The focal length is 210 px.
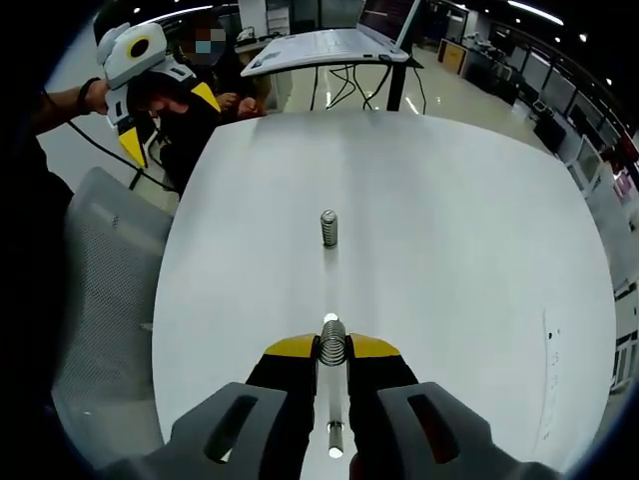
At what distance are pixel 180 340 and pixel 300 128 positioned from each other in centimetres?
38.9

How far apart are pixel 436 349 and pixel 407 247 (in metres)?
0.123

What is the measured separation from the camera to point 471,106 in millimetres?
1975

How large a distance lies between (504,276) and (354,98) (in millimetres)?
2322

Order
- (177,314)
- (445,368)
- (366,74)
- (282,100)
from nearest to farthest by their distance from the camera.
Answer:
(445,368), (177,314), (282,100), (366,74)

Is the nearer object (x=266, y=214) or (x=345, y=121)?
(x=266, y=214)

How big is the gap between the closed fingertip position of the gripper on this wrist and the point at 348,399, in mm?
102

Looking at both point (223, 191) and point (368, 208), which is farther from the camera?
point (223, 191)

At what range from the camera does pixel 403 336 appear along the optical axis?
194 millimetres

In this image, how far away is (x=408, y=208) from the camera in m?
0.263

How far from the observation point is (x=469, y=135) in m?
0.357

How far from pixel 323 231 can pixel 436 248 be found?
0.142 meters

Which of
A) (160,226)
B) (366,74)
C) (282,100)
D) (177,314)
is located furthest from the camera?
(366,74)

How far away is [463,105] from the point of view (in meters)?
1.951

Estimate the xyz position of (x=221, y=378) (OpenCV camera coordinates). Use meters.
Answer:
(-0.116, 0.146, 0.174)

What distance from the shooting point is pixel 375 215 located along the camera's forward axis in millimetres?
259

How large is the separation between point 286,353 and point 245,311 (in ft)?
0.468

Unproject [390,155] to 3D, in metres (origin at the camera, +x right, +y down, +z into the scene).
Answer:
(0.102, -0.143, 0.310)

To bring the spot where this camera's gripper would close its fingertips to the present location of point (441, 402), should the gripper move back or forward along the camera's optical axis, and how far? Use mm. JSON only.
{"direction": "back", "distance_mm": 82}

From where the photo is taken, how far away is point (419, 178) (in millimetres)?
288

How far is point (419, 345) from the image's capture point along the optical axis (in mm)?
189

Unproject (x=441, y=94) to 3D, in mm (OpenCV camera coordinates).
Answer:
(1567, -2062, 2052)

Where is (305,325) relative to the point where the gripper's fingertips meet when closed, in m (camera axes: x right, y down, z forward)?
(-0.027, 0.021, 0.077)

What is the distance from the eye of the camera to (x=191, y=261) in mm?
237

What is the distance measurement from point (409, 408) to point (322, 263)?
0.192 m

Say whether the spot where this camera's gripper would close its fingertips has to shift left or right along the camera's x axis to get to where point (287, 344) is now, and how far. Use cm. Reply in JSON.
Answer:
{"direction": "left", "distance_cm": 2.5}

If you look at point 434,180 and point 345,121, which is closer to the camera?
point 434,180
